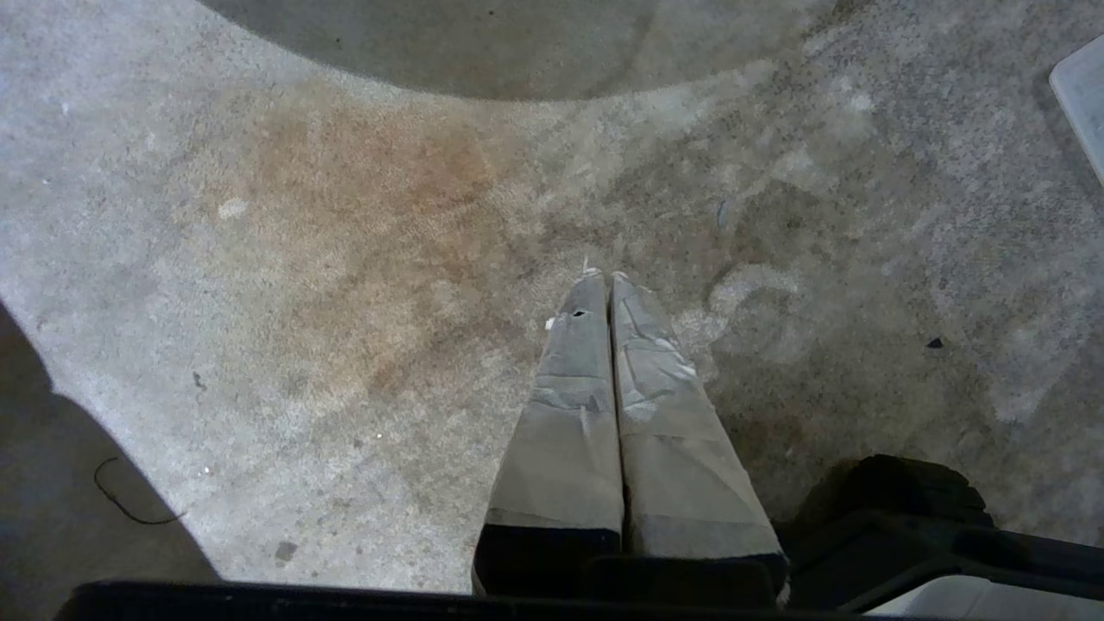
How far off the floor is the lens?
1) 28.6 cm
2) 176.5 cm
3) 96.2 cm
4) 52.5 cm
4) 52.5 cm
